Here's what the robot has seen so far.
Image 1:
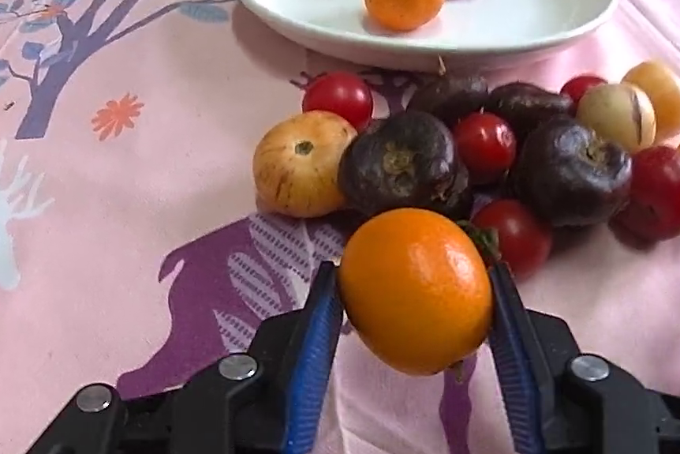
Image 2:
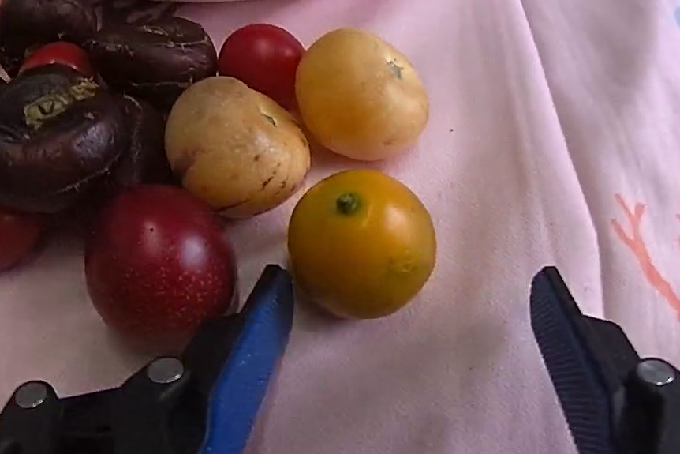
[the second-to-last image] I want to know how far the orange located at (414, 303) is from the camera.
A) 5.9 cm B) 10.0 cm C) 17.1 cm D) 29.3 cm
B
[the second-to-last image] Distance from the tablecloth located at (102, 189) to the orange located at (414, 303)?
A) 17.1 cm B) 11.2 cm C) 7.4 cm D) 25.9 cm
A
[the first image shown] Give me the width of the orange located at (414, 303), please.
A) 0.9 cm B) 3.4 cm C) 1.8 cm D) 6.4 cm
B
